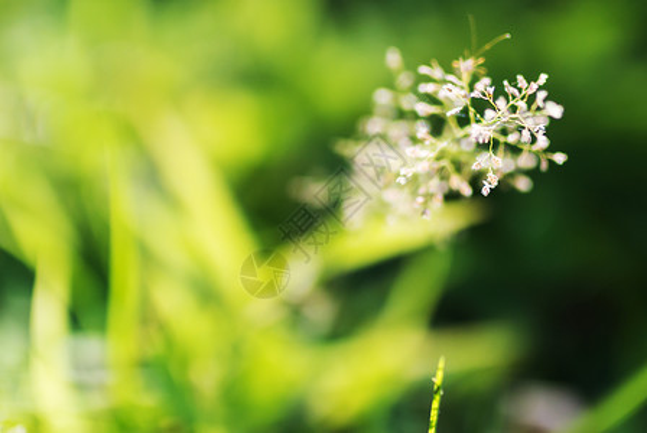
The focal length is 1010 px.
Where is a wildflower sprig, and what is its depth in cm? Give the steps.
Position in the image: (459, 130)
Edge pixels: (347, 142), (561, 116)
Span in pixels = √((561 − 347)² + (142 − 116)²) = 216 px
Real span ≈ 4.5 cm
Depth = focal length × real span ÷ span in pixels = 1010 × 4.5 ÷ 216 = 21.0 cm
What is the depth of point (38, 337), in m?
0.274
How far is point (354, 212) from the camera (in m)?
0.261
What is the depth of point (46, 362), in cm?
26.7
